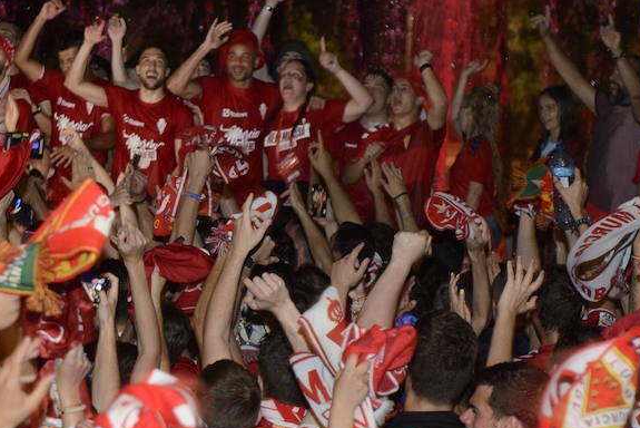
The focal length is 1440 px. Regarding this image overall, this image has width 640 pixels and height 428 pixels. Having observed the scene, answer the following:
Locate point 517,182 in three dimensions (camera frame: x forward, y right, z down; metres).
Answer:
(14.83, 1.97, -0.31)

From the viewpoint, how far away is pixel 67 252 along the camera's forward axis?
11.8 feet

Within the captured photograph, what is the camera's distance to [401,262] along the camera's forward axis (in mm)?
5154

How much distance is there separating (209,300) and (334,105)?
534cm

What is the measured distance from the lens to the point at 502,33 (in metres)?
23.0

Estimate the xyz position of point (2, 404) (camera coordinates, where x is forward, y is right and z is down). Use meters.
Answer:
(3.24, -0.73, 0.44)

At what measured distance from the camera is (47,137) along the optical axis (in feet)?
33.8

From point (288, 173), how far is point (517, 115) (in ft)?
55.9

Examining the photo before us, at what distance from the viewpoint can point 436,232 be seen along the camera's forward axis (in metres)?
8.06

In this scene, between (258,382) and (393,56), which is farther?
(393,56)

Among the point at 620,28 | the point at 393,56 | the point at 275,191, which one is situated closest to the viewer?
the point at 275,191

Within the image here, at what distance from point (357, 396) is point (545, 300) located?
277 centimetres

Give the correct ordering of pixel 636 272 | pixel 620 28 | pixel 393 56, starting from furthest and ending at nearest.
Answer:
1. pixel 620 28
2. pixel 393 56
3. pixel 636 272

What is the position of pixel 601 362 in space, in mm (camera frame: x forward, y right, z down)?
(3583, 683, 365)

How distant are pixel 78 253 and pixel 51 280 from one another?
0.10 meters

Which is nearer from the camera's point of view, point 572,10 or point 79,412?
point 79,412

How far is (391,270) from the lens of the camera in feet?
17.0

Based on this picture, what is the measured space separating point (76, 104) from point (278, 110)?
4.81ft

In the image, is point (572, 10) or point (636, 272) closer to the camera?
point (636, 272)

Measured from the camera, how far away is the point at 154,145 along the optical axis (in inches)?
391

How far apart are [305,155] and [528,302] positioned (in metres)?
4.89

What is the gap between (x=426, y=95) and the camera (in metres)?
10.8

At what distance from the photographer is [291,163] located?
10210mm
